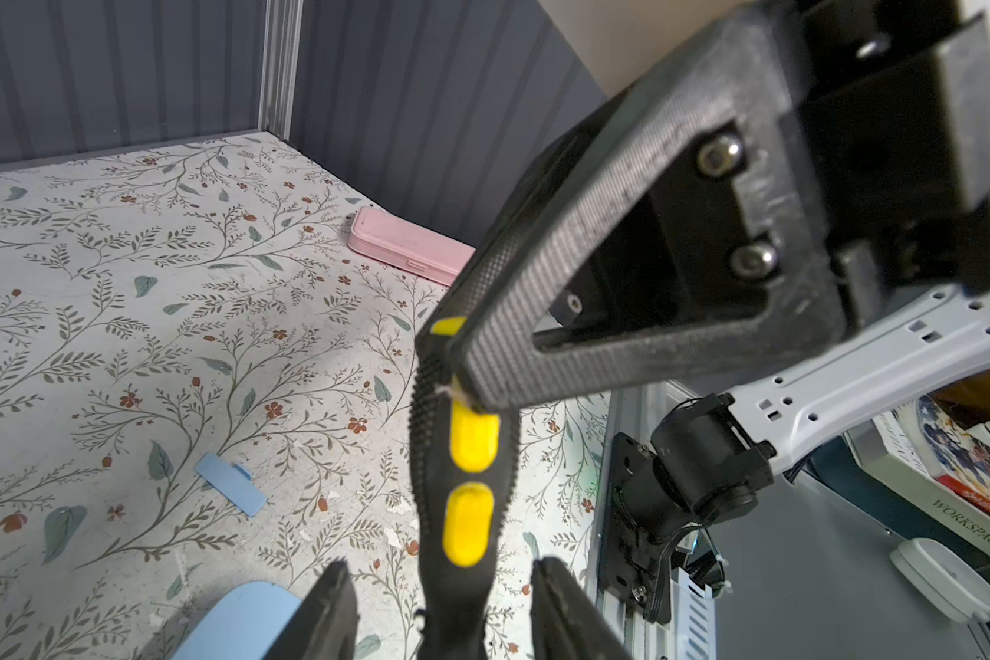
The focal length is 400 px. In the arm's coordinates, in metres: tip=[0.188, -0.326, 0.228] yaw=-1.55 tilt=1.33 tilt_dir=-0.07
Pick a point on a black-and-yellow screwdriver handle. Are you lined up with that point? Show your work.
Black-and-yellow screwdriver handle: at (453, 524)
Where the gripper would land if lowered vertically: (439, 578)
Error right in the picture ≈ -0.008 m (as if seen from straight overhead; perspective puts the point's pixel right of the landing spot)
Error up in the picture ≈ -0.004 m
Picture right, in the arm's axes = (cos(yaw), sin(yaw)) = (cos(-1.55), sin(-1.55)) = (0.021, -1.000)
Picture up, in the arm's axes = (-sin(yaw), cos(yaw)) = (1.000, 0.021)
Move = error right × picture right + error up × picture up = -0.008 × (0.021, -1.000) + (-0.004) × (1.000, 0.021) = (-0.004, 0.008) m
New position = tip + move = (0.188, -0.326) + (-0.004, 0.008) = (0.184, -0.318) m
Length of the move = √((-0.004)² + 0.008²) = 0.009 m
Lined up (within 0.02 m)? 0.009 < 0.02, so yes
